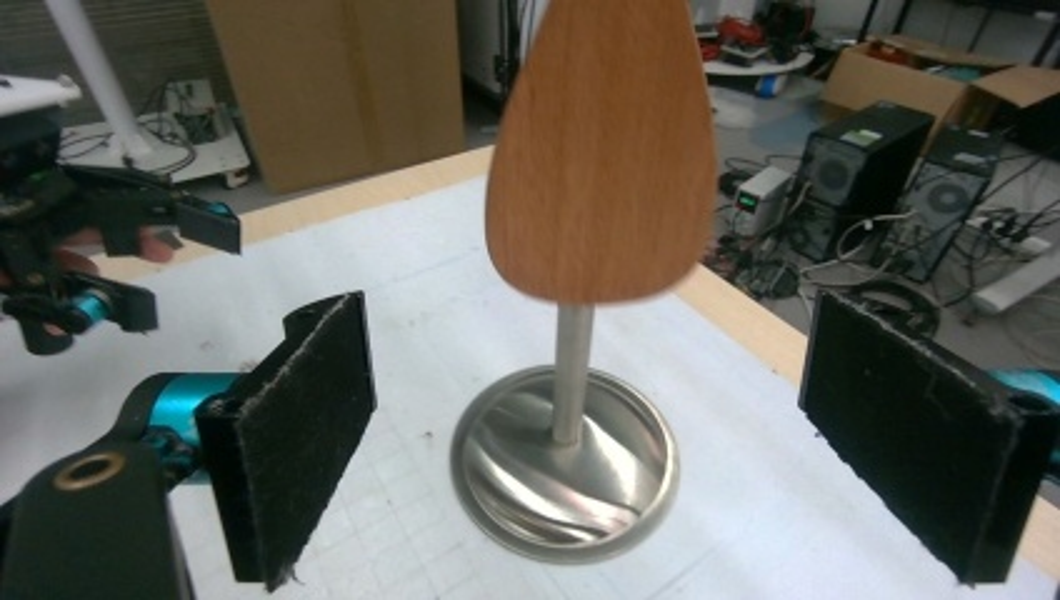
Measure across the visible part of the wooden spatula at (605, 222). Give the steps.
True size ≈ 7.4 cm
Edge pixels: (486, 222), (708, 222)
Apparent size = 708 - 486 = 222 px
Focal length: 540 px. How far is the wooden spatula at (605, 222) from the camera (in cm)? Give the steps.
Distance = focal length * true size / apparent size = 540 * 7.4 / 222 = 18.0 cm
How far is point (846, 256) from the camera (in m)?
1.556
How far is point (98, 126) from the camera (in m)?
2.100
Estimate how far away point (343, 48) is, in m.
1.758
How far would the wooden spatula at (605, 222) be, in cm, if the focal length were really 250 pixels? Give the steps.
Distance = focal length * true size / apparent size = 250 * 7.4 / 222 = 8.3 cm
